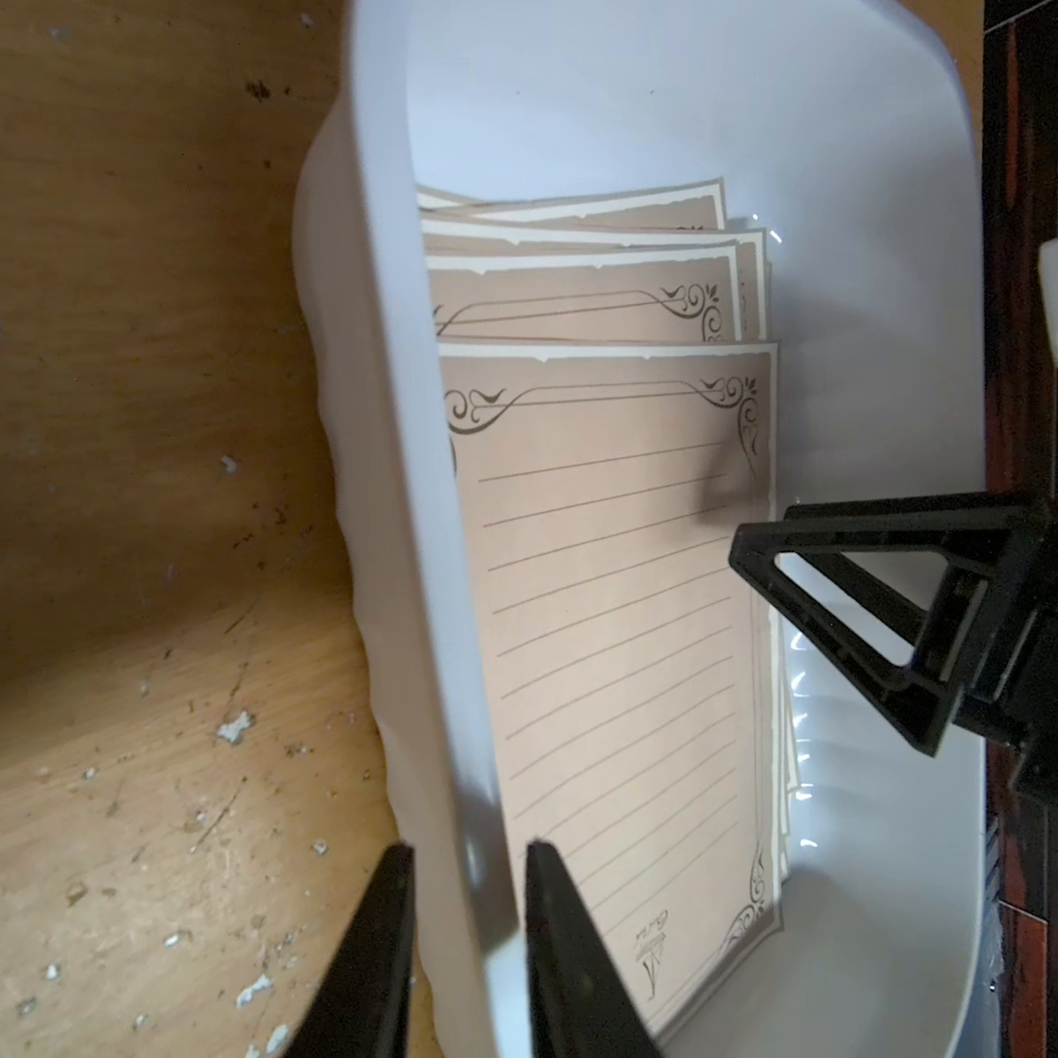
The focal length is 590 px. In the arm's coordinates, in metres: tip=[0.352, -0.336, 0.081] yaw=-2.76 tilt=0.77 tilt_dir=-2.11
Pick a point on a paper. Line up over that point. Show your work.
Paper: pixel (611, 295)
Where the gripper would land: (459, 871)
Gap right in the image ≈ 0.093 m
Gap up in the image ≈ 0.117 m
Image right, in the arm's axes = (cos(yaw), sin(yaw)) = (cos(-2.76), sin(-2.76)) = (-0.928, -0.372)
Image up, in the arm's axes = (-sin(yaw), cos(yaw)) = (0.372, -0.928)
Move = gap right × image right + gap up × image up = 0.093 × (-0.928, -0.372) + 0.117 × (0.372, -0.928) = (-0.043, -0.143) m
Goal = tip + move = (0.352, -0.336) + (-0.043, -0.143) = (0.309, -0.479) m
Distance to move = √((-0.043)² + (-0.143)²) = 0.149 m
Lined up before moving (within 0.02 m)? 0.149 ≥ 0.02, so no
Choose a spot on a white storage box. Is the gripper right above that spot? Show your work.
White storage box: pixel (805, 100)
Where the gripper would land: (459, 871)
Gap right in the image ≈ 0.126 m
Gap up in the image ≈ 0.163 m
Image right, in the arm's axes = (cos(yaw), sin(yaw)) = (cos(-2.76), sin(-2.76)) = (-0.928, -0.372)
Image up, in the arm's axes = (-sin(yaw), cos(yaw)) = (0.372, -0.928)
Move = gap right × image right + gap up × image up = 0.126 × (-0.928, -0.372) + 0.163 × (0.372, -0.928) = (-0.056, -0.198) m
Goal = tip + move = (0.352, -0.336) + (-0.056, -0.198) = (0.296, -0.534) m
Distance to move = √((-0.056)² + (-0.198)²) = 0.206 m
Lined up (within 0.02 m)? 0.206 ≥ 0.02, so no
